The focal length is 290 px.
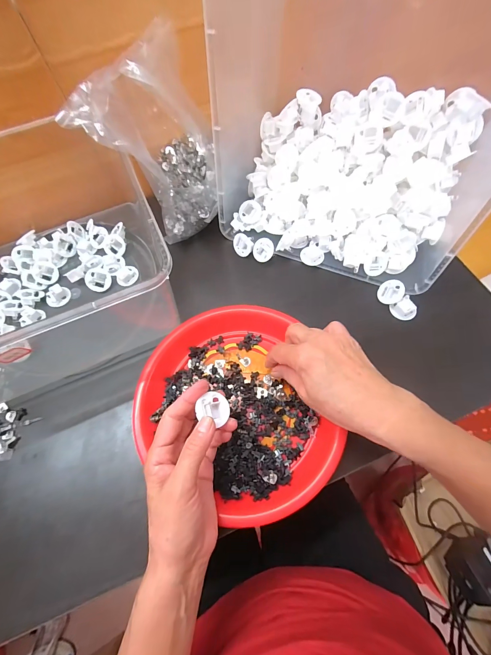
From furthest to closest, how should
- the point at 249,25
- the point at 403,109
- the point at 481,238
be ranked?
1. the point at 481,238
2. the point at 403,109
3. the point at 249,25

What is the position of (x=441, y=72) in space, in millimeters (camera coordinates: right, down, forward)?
(228, -296, 333)

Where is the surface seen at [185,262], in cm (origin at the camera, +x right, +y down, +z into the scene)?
(-9.8, -10.7, 47.0)

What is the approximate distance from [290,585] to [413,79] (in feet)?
2.08

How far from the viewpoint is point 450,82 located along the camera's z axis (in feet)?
1.09

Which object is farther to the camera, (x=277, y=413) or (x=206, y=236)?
(x=206, y=236)

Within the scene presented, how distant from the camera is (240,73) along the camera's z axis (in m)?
0.32

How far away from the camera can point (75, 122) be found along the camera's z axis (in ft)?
1.04

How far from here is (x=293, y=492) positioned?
284 mm

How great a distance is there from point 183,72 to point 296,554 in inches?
26.64

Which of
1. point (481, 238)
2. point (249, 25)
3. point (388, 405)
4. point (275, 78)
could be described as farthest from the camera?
point (481, 238)

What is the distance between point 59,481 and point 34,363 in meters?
0.15

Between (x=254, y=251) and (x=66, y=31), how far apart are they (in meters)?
0.32

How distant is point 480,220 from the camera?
0.934ft

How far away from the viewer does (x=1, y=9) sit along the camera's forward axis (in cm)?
27.9

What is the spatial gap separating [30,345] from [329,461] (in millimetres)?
394

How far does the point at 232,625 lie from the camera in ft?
1.00

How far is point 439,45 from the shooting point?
319 millimetres

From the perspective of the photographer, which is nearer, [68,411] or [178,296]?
[68,411]

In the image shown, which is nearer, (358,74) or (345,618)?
(345,618)

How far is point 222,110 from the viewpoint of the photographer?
1.052 ft

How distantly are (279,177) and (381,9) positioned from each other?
0.20 metres

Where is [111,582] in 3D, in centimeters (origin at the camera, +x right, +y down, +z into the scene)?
(-12.9, 24.5, 27.6)
